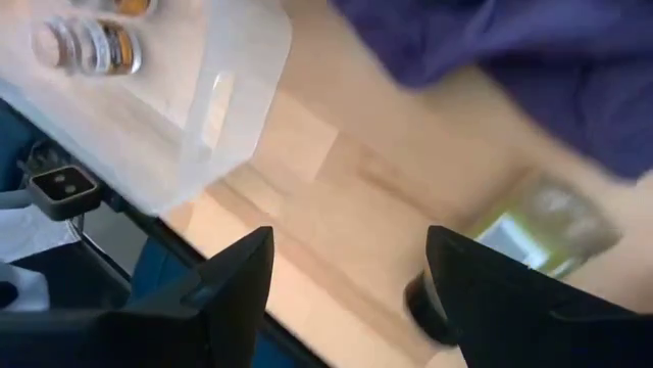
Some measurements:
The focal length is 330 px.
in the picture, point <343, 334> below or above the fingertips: below
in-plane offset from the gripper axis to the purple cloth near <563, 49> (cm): right 8.3 and up 6.0
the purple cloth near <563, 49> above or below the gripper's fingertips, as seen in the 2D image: above
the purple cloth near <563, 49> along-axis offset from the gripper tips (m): 0.042
